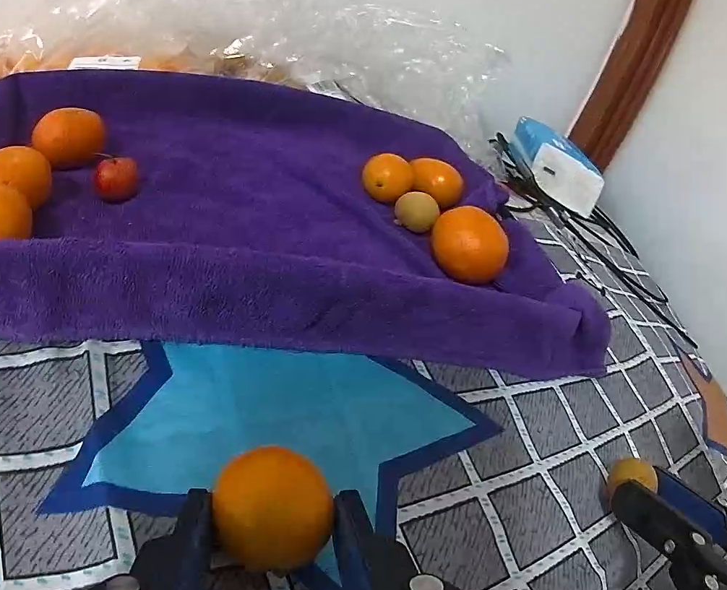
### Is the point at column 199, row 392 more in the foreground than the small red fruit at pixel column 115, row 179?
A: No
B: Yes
B

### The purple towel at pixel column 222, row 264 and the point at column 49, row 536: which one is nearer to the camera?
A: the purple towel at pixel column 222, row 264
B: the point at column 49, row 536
B

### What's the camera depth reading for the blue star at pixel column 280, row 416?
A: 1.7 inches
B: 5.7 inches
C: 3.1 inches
B

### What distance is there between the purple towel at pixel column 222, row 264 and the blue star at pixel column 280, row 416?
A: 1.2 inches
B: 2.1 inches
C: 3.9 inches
B

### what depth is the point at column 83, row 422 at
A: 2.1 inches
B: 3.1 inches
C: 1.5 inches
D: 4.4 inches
D

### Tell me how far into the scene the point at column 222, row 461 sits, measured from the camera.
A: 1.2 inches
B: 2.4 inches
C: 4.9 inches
C

